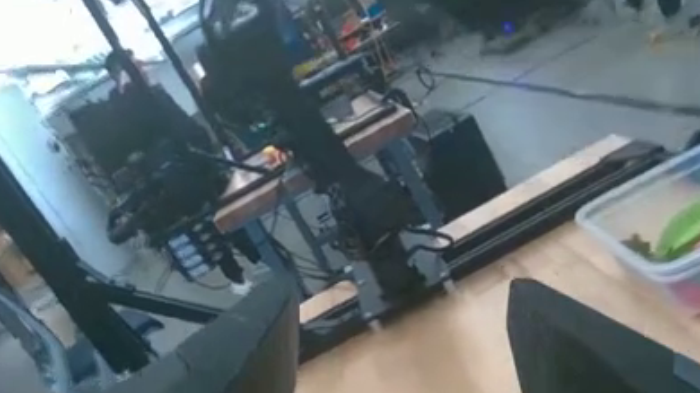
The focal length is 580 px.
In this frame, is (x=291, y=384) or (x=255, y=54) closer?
(x=291, y=384)

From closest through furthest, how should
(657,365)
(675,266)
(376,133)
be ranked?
(657,365) < (675,266) < (376,133)

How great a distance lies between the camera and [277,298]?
8.9 cm

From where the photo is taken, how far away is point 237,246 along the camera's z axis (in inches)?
96.96

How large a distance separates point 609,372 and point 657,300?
53.8 centimetres

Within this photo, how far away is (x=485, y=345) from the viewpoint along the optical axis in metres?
0.626

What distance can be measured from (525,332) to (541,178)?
34.06 inches

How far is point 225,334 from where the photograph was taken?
7.6 centimetres

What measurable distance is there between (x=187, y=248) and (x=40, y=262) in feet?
5.599

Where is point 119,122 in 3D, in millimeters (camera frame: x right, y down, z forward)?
(-1040, -332, 2645)

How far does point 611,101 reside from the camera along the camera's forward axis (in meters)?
3.044

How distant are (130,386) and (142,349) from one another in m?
0.839

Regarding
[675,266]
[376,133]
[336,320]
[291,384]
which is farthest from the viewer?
[376,133]

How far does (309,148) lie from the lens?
0.699m

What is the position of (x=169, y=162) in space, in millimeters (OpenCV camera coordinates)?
(-784, -148, 2550)

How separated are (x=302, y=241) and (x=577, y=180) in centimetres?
190.8

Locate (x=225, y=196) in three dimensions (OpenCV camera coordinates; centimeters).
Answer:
(-52.7, 0.0, 247.8)

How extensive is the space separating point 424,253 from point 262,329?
0.736 meters

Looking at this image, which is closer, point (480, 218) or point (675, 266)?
point (675, 266)

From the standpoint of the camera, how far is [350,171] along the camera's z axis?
0.731 m

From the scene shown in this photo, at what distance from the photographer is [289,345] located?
0.090 m

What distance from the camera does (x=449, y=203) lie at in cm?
262.5
